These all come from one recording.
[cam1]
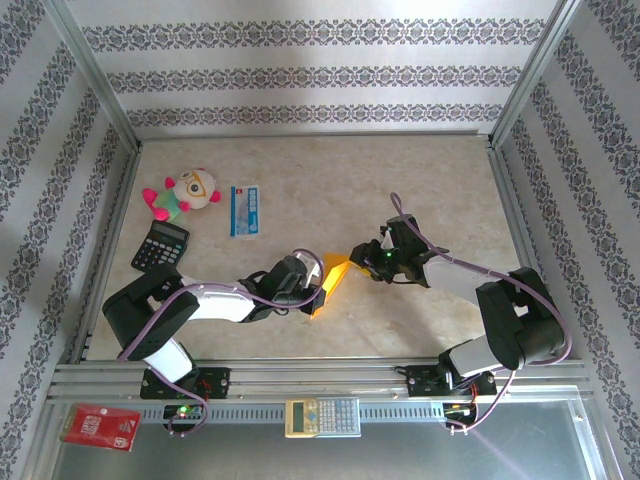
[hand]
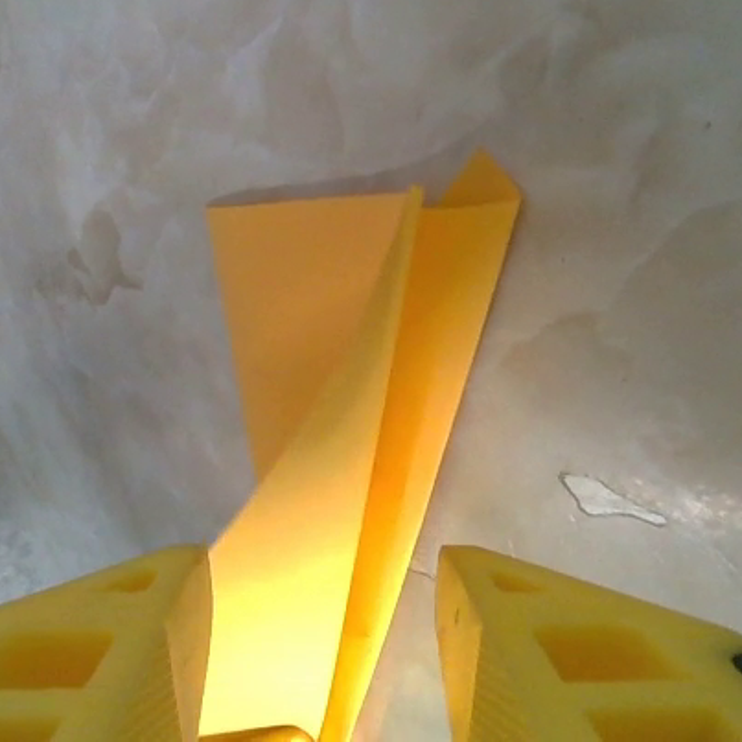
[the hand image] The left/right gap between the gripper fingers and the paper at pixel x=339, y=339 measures 0.004 m to the right.
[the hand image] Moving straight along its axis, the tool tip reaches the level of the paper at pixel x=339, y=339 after 0.063 m.
